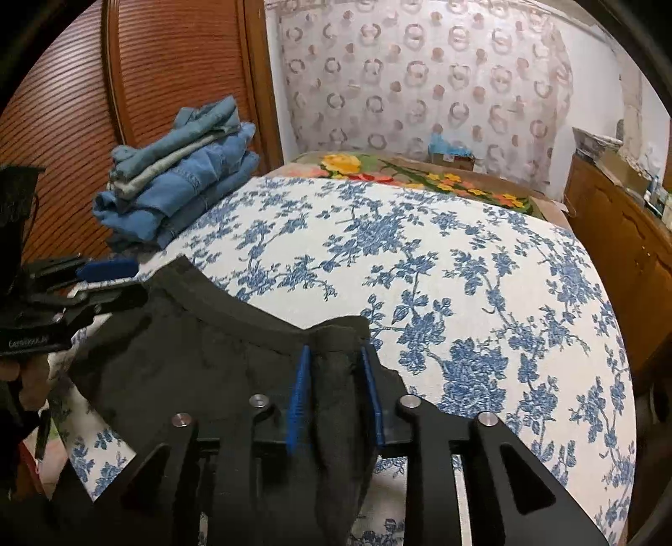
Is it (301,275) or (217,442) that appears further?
(301,275)

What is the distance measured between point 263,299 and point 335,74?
83.92 inches

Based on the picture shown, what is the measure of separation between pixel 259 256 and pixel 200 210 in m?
0.15

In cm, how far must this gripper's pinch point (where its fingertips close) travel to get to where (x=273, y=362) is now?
3.9

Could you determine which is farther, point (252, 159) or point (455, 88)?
point (455, 88)

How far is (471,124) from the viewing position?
4.541 feet

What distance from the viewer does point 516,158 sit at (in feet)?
4.42

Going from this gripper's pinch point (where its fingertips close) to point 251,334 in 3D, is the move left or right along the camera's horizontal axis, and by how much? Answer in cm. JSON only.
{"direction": "left", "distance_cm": 5.0}

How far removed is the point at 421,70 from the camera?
1.29 meters

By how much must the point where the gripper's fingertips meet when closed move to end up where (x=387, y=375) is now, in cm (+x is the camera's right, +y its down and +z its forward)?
(1.9, -0.6, -3.7)

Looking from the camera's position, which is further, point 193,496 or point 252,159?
point 252,159

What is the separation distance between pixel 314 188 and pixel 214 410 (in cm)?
31.8

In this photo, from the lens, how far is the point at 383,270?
21.9cm

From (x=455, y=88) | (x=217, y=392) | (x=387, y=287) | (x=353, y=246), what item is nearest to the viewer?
(x=217, y=392)

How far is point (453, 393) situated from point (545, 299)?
0.432 ft

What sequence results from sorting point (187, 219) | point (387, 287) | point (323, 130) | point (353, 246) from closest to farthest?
point (387, 287) < point (353, 246) < point (187, 219) < point (323, 130)

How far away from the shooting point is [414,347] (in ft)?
0.54

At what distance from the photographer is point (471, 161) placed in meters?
1.42

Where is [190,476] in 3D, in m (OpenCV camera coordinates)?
(-0.037, 0.048, 0.051)

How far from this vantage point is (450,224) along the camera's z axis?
10.52 inches

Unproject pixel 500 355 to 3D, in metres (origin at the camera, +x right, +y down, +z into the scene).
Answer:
(0.111, 0.042, 0.150)

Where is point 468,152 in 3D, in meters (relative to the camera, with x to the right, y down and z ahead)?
(0.938, -0.956, 1.494)

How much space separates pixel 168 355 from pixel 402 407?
15.3 centimetres

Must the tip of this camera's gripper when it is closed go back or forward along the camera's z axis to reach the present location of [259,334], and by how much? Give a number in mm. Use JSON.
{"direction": "forward", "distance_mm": 27}

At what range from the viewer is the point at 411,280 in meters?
0.21

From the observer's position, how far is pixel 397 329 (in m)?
0.17

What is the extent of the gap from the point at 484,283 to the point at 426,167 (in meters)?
1.21
